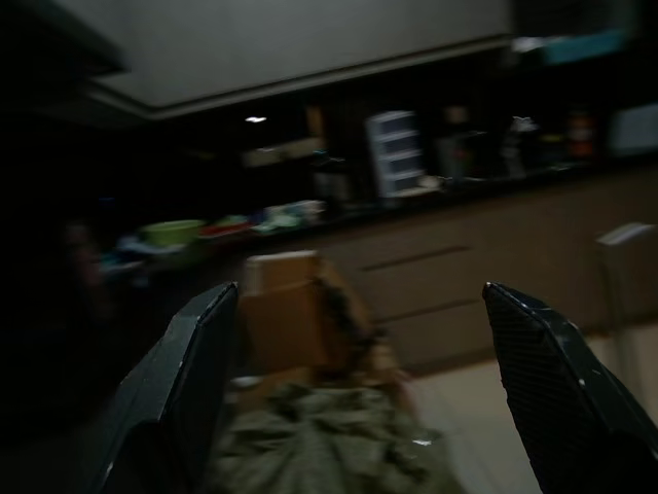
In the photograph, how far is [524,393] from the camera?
8.8 centimetres

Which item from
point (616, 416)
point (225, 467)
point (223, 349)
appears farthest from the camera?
point (225, 467)

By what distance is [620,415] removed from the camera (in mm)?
65

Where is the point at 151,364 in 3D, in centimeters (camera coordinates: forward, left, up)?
(7.6, 3.3, -2.1)

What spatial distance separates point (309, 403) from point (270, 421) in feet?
0.30

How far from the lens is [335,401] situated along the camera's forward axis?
894mm

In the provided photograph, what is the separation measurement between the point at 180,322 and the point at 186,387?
0.02 metres

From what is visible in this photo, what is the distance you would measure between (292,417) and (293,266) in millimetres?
425

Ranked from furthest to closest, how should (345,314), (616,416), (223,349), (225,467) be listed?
(345,314) → (225,467) → (223,349) → (616,416)

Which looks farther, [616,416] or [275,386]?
[275,386]

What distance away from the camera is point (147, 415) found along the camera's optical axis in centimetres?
6.5

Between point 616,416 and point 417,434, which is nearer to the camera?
point 616,416

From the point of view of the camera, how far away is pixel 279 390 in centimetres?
92.5

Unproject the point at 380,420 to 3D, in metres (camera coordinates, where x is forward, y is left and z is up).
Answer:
(0.822, -0.100, -0.338)

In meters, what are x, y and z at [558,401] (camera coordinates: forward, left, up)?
(0.076, -0.043, -0.028)

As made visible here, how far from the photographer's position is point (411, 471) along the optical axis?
770 mm

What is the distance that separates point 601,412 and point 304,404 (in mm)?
896

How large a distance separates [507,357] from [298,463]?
794 mm

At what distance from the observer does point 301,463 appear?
0.78 m

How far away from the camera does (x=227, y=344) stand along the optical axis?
10.0 centimetres

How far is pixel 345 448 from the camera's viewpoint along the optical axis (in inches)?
30.87

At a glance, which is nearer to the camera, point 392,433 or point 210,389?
point 210,389

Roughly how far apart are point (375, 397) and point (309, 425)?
149 millimetres
